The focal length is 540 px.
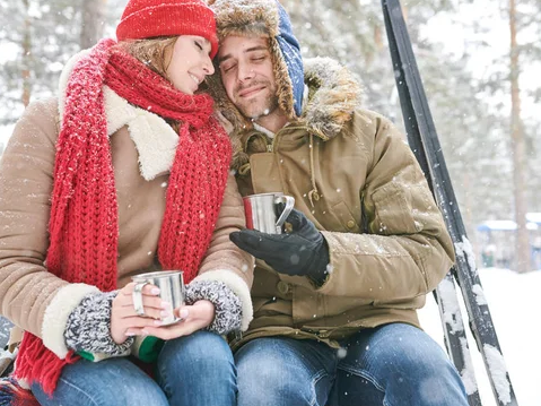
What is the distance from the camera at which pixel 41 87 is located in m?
12.1

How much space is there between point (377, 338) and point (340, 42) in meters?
8.21

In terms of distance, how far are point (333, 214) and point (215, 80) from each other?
83cm

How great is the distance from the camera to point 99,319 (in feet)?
5.18

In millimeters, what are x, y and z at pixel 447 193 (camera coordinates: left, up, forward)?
(-776, 40, 2404)

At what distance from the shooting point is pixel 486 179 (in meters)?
27.7

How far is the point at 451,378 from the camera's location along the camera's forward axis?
1.75m

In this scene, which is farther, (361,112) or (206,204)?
(361,112)

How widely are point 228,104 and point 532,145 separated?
16.5 metres

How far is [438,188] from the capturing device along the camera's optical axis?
2.44 metres

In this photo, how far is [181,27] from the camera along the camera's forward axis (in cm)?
215

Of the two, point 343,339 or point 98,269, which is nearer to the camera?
point 98,269

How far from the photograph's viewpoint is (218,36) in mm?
2402

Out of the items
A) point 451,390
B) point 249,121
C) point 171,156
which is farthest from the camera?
point 249,121

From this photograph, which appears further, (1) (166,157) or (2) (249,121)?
(2) (249,121)

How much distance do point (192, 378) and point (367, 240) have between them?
0.85 meters

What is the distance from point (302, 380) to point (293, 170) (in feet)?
2.91

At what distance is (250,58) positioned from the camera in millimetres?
2406

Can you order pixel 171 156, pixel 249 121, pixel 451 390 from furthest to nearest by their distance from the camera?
pixel 249 121 > pixel 171 156 > pixel 451 390

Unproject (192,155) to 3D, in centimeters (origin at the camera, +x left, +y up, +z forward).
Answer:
(30, 18, 205)

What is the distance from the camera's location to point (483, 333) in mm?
2228

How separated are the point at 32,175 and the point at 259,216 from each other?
77cm

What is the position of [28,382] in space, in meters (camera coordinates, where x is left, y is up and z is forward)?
(0.80, -0.60, 1.77)
